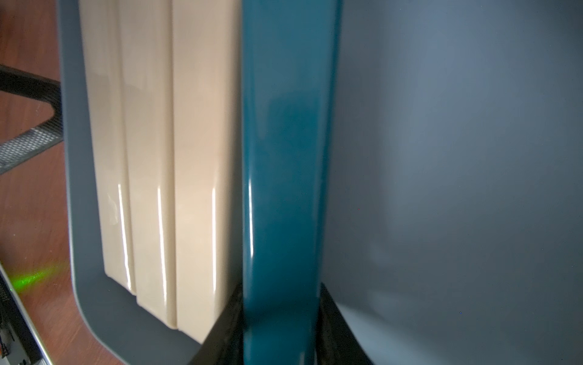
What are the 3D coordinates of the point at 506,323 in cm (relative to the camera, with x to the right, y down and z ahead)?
(8.4, 5.0, 7.7)

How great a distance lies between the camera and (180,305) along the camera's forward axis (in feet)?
0.313

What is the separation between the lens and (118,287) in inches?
4.96

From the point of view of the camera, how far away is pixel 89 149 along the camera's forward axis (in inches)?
4.29

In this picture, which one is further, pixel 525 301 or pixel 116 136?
pixel 116 136

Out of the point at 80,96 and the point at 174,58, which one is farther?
the point at 80,96

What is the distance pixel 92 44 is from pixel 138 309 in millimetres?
133

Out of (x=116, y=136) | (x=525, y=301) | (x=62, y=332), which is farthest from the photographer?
(x=62, y=332)

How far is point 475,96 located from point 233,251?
10.3cm

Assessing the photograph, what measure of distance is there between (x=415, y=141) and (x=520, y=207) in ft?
0.130

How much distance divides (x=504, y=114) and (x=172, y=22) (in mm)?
119

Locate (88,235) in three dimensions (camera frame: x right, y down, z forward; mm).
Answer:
(-113, 29, 117)

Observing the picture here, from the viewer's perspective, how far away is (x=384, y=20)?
7.6 centimetres

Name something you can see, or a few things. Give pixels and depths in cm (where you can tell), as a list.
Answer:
- teal bar (284,158)
- bare floor (441,158): 7.7 cm

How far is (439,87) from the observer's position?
0.073 metres

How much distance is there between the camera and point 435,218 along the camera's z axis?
8.1 centimetres

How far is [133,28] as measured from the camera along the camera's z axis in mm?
81

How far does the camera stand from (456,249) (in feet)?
0.262
